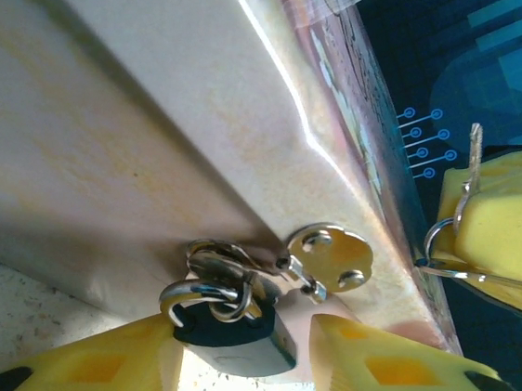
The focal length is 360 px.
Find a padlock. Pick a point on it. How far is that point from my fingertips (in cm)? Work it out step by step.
Where the fingertips would meet: at (246, 332), depth ≈ 9.3 cm
Padlock: at (248, 347), depth ≈ 8.1 cm
Forward = object depth − fingertip depth = 8.1 − 9.3 = -1.2 cm
Right of the fingertips ≈ 0.0 cm
Down from the fingertips ≈ -0.1 cm
Distance = √(forward² + right² + down²) = √((-1.2)² + 0.0² + (-0.1)²) = 1.2 cm
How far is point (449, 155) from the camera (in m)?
0.60
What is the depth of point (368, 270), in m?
0.07
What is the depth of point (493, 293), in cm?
11.0
